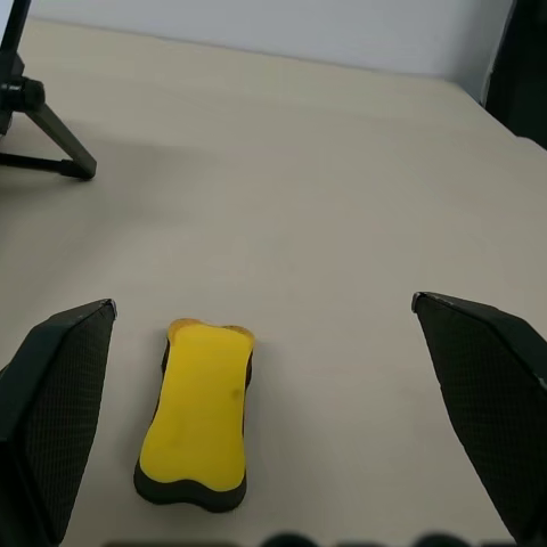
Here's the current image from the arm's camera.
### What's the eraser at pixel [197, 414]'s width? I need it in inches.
Roughly 1.2in.

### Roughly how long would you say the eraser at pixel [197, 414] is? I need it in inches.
Roughly 2.5in.

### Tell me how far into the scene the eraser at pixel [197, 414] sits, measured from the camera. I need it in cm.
Roughly 15.3cm.

